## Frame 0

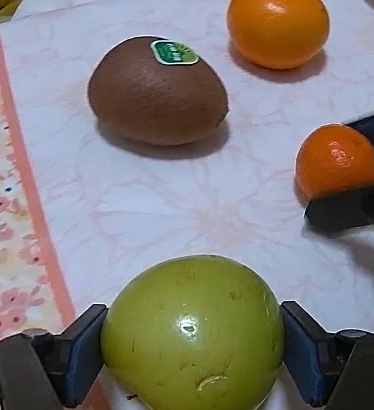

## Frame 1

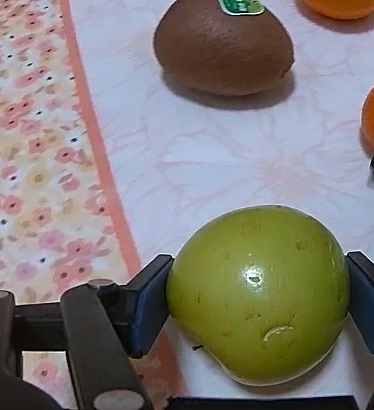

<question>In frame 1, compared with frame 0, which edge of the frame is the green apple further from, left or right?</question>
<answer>left</answer>
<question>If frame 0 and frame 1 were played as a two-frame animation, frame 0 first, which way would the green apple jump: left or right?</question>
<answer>right</answer>
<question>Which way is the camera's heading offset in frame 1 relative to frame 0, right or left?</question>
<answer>left</answer>
